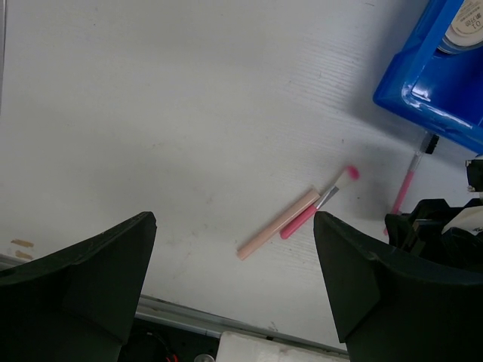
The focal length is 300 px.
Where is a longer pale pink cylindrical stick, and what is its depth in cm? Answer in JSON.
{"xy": [312, 195], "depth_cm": 36.0}
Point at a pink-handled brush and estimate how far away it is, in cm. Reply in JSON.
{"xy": [349, 175], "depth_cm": 35.4}
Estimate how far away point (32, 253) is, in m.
0.411
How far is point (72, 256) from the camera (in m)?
0.089
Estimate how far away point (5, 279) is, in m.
0.067
